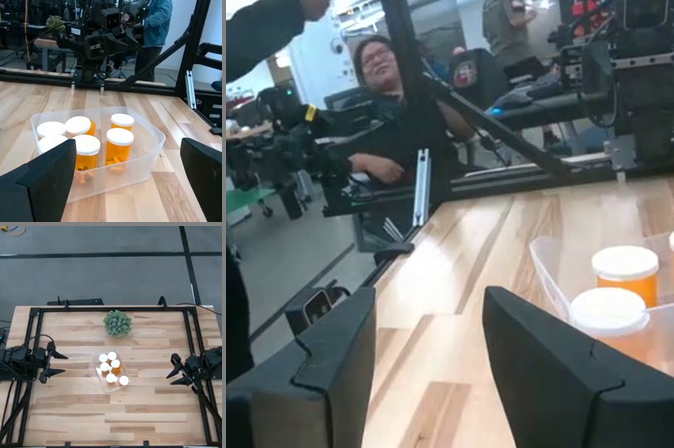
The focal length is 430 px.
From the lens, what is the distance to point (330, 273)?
9.087 ft

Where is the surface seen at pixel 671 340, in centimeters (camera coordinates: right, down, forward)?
(13.0, 7.0, 27.2)

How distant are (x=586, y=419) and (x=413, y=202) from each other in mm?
784

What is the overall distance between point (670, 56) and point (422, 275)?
40.6 cm

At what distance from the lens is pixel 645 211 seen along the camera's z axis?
0.596m

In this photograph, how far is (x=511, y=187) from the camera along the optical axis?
79.6 cm

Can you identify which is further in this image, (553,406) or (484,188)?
(484,188)

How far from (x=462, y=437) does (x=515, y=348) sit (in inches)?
10.11

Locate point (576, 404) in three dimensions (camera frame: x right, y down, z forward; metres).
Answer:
(0.018, 0.027, 0.065)

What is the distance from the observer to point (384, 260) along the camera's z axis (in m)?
0.642

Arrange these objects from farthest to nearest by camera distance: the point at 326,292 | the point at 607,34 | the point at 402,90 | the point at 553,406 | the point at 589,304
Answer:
the point at 402,90, the point at 607,34, the point at 326,292, the point at 589,304, the point at 553,406

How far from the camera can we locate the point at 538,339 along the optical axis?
78 mm

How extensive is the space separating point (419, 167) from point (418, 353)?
444mm

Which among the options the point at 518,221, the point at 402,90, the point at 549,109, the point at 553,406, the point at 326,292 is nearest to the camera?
the point at 553,406

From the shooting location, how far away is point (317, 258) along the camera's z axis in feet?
10.160

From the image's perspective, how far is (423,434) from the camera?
31.8cm

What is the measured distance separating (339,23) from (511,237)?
4.331 meters

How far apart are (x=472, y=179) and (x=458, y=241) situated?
23.8 cm

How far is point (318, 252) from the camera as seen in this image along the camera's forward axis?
3.176 metres

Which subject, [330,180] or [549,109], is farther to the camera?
[549,109]

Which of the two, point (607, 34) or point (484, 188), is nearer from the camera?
point (607, 34)

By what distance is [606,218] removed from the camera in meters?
0.606

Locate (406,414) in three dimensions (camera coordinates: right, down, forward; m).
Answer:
(-0.035, 0.153, 0.339)
